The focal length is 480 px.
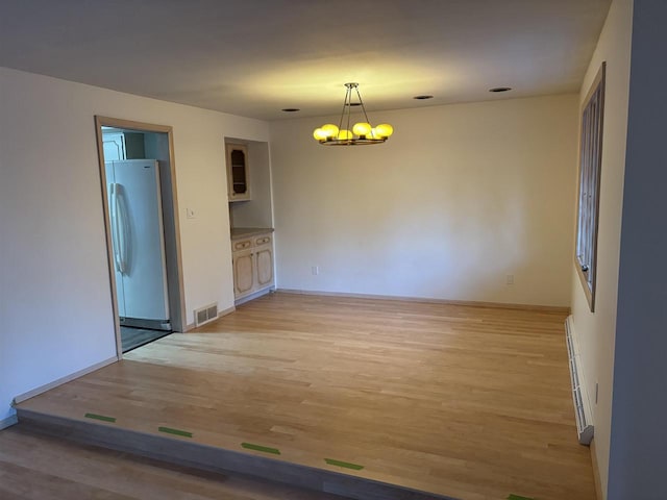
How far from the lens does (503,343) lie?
14.3 feet

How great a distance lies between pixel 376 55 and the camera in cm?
313

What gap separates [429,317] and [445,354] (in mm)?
1175

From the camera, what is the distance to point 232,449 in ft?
8.93

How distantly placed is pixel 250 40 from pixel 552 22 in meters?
1.67

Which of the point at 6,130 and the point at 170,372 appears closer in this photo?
the point at 6,130

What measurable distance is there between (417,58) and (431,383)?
231cm

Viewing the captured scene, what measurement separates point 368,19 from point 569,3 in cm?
98

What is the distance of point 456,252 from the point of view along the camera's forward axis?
18.5ft

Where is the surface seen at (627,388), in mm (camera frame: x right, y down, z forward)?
(1207, 566, 1956)

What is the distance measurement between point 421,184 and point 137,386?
12.3 feet

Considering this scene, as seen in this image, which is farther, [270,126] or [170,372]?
[270,126]

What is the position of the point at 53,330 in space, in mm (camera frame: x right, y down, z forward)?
(-2120, 612, 3615)

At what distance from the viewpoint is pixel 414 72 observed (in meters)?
3.68

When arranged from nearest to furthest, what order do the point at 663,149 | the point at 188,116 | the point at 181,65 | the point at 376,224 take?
the point at 663,149, the point at 181,65, the point at 188,116, the point at 376,224

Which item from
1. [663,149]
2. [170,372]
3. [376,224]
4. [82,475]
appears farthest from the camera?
[376,224]

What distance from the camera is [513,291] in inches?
216

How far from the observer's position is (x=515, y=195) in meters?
5.30

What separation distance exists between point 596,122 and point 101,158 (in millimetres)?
3707

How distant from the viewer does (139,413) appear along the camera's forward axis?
3.20 m

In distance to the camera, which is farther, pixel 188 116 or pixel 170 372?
pixel 188 116

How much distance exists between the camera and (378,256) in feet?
19.9

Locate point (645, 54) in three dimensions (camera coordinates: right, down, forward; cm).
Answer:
(117, -73, 178)
